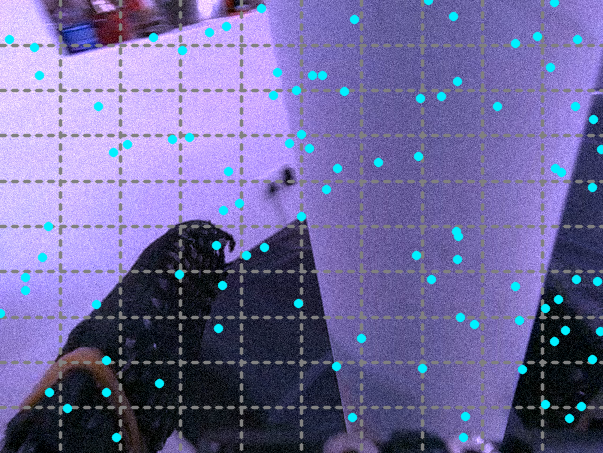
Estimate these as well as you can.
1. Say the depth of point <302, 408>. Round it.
It's about 0.26 m away.
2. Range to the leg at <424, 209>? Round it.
Approximately 0.05 m.
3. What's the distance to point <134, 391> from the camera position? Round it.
Around 0.06 m.
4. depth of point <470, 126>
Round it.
Roughly 0.04 m.
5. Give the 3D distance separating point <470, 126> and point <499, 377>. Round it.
My estimate is 0.04 m.
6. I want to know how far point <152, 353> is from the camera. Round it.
0.06 m.
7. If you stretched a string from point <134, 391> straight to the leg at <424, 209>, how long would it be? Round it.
Just about 0.05 m.
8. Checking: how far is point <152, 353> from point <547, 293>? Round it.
Estimated: 0.07 m.
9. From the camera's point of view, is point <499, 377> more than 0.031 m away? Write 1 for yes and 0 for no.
1
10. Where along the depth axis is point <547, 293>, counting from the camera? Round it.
Roughly 0.06 m.
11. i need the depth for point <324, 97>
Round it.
Approximately 0.05 m.
